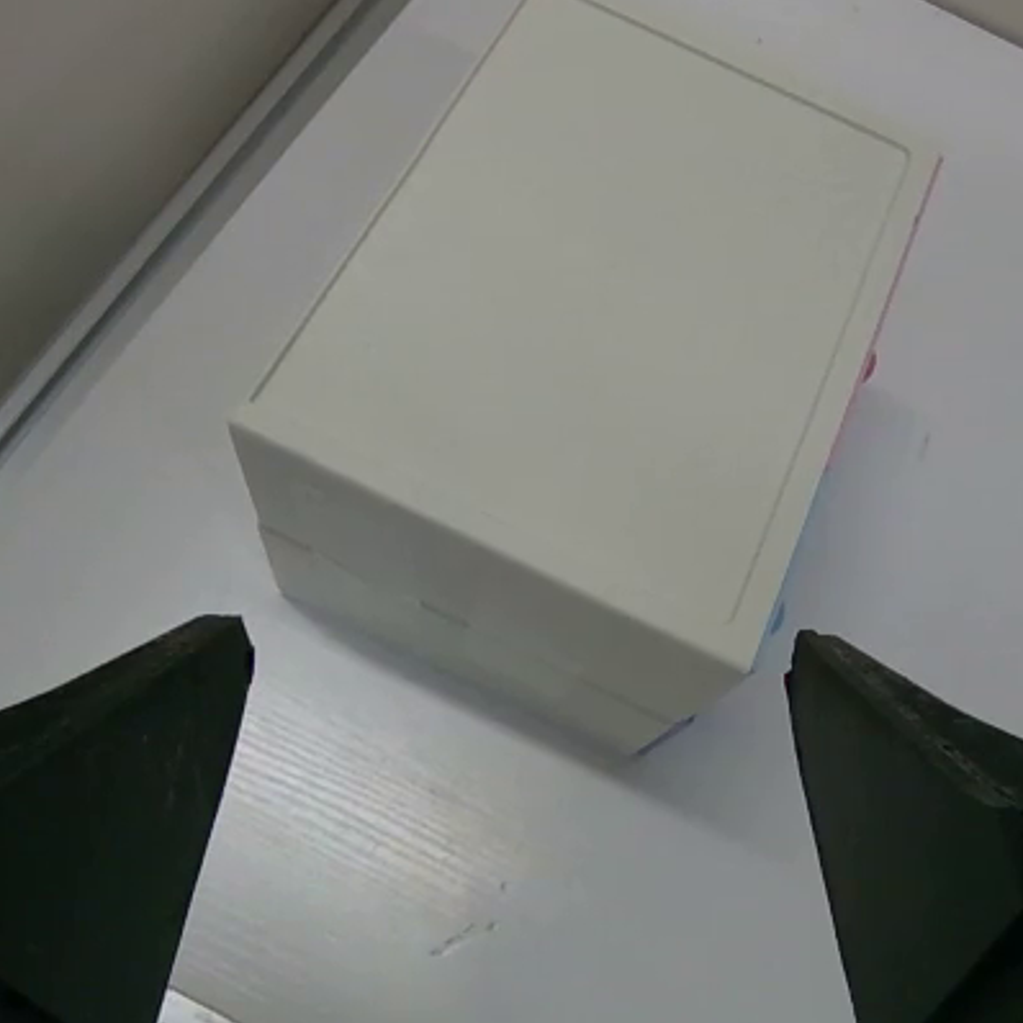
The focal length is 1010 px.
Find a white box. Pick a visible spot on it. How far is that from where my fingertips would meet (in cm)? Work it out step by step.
Where the fingertips would meet: pixel (511, 652), depth ~ 14.9 cm
White box: pixel (538, 438), depth ~ 30.7 cm
Forward = object depth - fingertip depth = 30.7 - 14.9 = 15.8 cm
Right of the fingertips ~ 0.2 cm
Down from the fingertips ~ -4.7 cm
Total distance = sqrt(forward**2 + right**2 + down**2) = sqrt(15.8**2 + 0.2**2 + (-4.7)**2) = 16.5 cm
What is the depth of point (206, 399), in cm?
47.2
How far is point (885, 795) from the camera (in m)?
0.108
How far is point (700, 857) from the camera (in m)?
0.427
